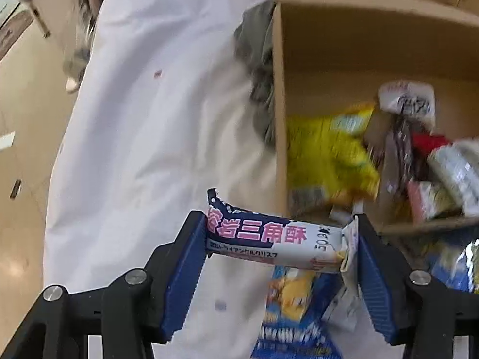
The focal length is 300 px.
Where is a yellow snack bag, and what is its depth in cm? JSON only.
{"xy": [330, 166], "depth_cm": 24.6}
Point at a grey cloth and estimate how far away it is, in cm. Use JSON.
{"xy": [255, 32], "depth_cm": 34.7}
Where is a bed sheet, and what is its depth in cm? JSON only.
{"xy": [160, 126], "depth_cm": 31.9}
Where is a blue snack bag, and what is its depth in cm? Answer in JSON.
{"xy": [292, 334], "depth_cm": 18.7}
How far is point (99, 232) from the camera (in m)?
0.261
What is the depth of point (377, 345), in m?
0.202
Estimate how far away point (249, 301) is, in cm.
22.8
